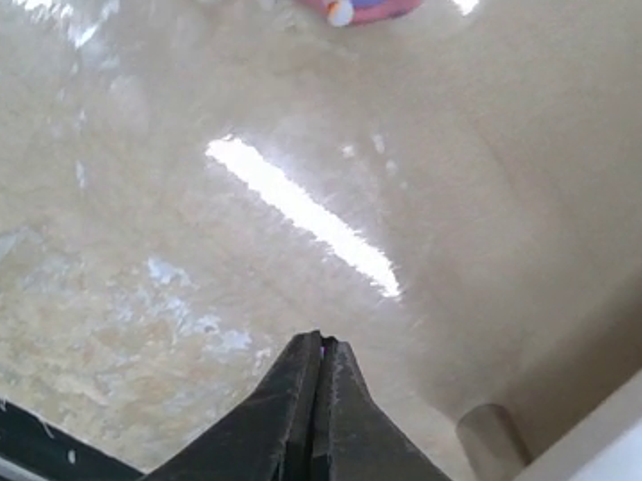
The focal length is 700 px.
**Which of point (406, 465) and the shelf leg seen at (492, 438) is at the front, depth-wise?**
Point (406, 465)

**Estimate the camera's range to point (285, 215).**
Roughly 242 mm

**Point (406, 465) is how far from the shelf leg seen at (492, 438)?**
Roughly 207 mm

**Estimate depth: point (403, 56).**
Roughly 222 mm

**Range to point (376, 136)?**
Roughly 233 mm

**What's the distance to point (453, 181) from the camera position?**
Roughly 243 mm

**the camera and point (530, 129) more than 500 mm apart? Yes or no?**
No

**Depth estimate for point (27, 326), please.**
Roughly 251 mm

